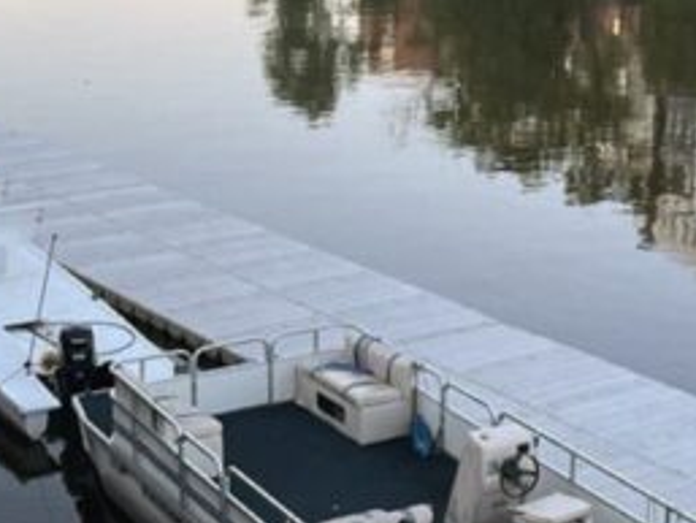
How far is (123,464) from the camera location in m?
17.9

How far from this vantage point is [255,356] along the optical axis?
22078 millimetres

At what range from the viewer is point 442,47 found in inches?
2113

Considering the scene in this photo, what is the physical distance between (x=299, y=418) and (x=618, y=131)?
24.7 meters

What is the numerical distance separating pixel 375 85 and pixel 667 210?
15358 mm

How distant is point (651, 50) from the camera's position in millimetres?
52929

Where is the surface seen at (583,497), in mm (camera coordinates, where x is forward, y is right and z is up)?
(15195, 2251, -2248)

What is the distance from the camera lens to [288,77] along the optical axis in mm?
48018

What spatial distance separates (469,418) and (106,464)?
428 cm

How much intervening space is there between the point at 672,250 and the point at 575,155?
8.33 meters

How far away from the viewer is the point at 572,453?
15479 millimetres

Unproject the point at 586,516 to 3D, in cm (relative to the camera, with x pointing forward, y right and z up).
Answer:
(1453, 218, -232)

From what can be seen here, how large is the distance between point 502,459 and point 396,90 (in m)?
31.6

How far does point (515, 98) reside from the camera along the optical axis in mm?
45277

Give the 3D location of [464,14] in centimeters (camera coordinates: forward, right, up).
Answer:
(6042, 451, 959)

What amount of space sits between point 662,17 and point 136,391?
45.8 metres

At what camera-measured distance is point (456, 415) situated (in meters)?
17.2

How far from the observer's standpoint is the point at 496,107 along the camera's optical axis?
145 ft
